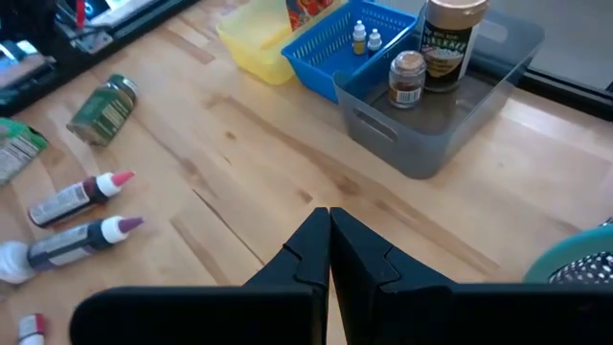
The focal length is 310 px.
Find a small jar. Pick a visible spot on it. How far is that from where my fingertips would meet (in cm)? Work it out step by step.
Where the fingertips would meet: at (336, 224), depth: about 10.9 cm
Small jar: at (407, 70), depth: about 34.6 cm
Ahead = object depth - fingertip depth = 34.6 - 10.9 = 23.7 cm
Right of the fingertips: about 10.2 cm
Down from the fingertips: about -13.0 cm
Straight-line distance = sqrt(ahead^2 + right^2 + down^2) = sqrt(23.7^2 + 10.2^2 + (-13.0)^2) = 28.9 cm
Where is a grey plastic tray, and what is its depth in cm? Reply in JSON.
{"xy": [416, 138], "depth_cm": 27.3}
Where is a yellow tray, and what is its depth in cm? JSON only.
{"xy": [254, 30], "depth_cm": 50.0}
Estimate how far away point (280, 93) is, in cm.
45.1
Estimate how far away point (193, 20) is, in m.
0.615
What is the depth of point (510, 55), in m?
0.359
